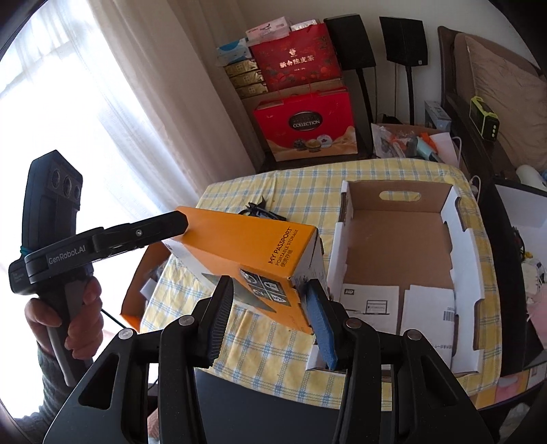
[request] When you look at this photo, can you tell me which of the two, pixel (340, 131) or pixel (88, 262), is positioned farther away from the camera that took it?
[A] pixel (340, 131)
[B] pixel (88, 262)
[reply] [A]
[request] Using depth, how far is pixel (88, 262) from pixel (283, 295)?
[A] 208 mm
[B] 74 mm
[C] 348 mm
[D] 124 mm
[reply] [D]
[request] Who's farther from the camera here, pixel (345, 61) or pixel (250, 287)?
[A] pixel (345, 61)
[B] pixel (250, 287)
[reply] [A]
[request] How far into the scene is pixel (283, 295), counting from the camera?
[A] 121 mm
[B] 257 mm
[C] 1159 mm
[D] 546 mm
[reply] [A]
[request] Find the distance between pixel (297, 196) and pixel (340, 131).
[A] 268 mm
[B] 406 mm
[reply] [B]
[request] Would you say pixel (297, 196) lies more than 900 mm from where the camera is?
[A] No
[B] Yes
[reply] [A]
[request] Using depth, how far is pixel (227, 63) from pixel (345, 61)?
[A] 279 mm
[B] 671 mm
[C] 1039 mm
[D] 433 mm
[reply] [D]
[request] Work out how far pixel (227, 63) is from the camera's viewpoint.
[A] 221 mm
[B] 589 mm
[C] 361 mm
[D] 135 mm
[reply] [B]
